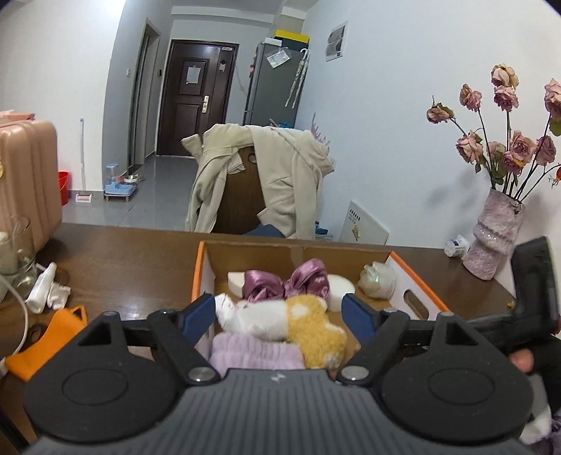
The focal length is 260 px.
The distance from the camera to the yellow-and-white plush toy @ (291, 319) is 284 millimeters.
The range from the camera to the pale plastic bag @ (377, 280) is 399 millimeters.
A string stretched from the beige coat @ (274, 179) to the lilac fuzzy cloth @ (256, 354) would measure 842 millimeters.
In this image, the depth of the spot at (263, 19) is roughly 3245 millimeters.
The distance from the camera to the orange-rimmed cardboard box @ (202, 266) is 323 millimeters.
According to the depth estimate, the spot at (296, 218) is 1040 millimeters from the camera.
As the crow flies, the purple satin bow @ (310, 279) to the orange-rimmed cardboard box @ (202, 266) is 149 millimeters.
